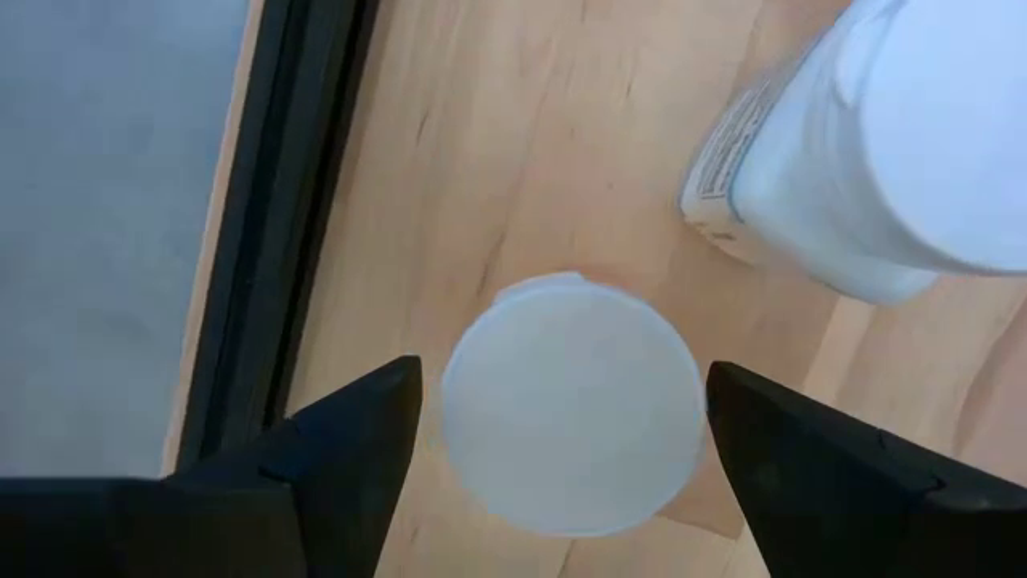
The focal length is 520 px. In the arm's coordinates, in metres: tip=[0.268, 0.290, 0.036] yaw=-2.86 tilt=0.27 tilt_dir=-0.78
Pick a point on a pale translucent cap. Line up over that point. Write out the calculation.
Pale translucent cap: pixel (573, 400)
Spot straight below the gripper: (566, 384)
Gap right in the picture: about 0.002 m
Gap up in the picture: about 0.005 m (measured in the arm's xy plane; from this camera angle, the point appears below the landing spot)
Picture right, in the arm's axes = (cos(yaw), sin(yaw)) = (cos(-2.86), sin(-2.86)) = (-0.961, -0.278)
Picture up, in the arm's axes = (-sin(yaw), cos(yaw)) = (0.278, -0.961)
Move = gap right * picture right + gap up * picture up = 0.002 * (-0.961, -0.278) + 0.005 * (0.278, -0.961) = (-0.001, -0.005) m
Goal = tip + move = (0.268, 0.290) + (-0.001, -0.005) = (0.267, 0.285) m
Length of the move = sqrt((-0.001)^2 + (-0.005)^2) = 0.005 m
Lined up already (within 0.02 m)? 0.005 < 0.02, so yes
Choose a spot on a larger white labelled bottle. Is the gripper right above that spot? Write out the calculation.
Larger white labelled bottle: pixel (875, 153)
Spot straight below the gripper: (566, 384)
Gap right in the picture: about 0.037 m
Gap up in the picture: about 0.040 m
Picture right, in the arm's axes = (cos(yaw), sin(yaw)) = (cos(-2.86), sin(-2.86)) = (-0.961, -0.278)
Picture up, in the arm's axes = (-sin(yaw), cos(yaw)) = (0.278, -0.961)
Move = gap right * picture right + gap up * picture up = 0.037 * (-0.961, -0.278) + 0.040 * (0.278, -0.961) = (-0.024, -0.049) m
Goal = tip + move = (0.268, 0.290) + (-0.024, -0.049) = (0.244, 0.241) m
Length of the move = sqrt((-0.024)^2 + (-0.049)^2) = 0.055 m
Lined up (within 0.02 m)? 0.055 >= 0.02, so no
